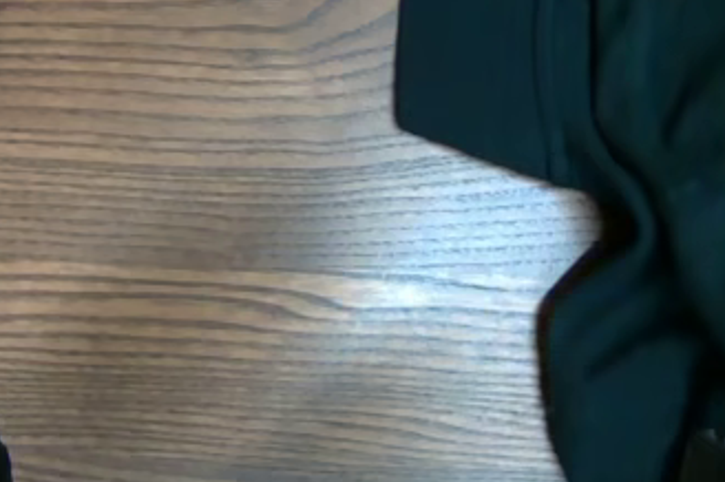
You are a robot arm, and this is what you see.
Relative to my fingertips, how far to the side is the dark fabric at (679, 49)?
13.5 cm right.
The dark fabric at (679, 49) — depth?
28.7 cm.
